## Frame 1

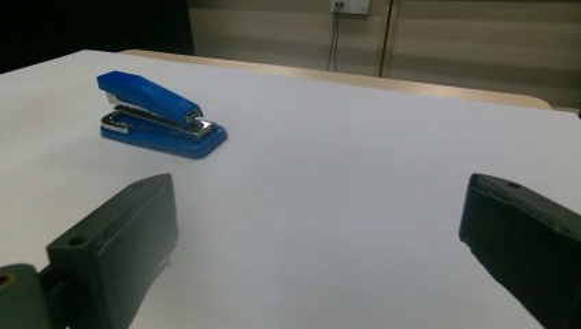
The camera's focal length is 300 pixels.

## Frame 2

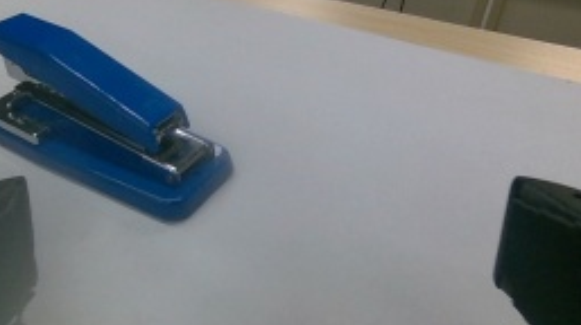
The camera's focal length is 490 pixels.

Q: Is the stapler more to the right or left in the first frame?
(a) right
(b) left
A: (b)
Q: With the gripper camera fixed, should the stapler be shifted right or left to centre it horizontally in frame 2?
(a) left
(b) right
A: (b)
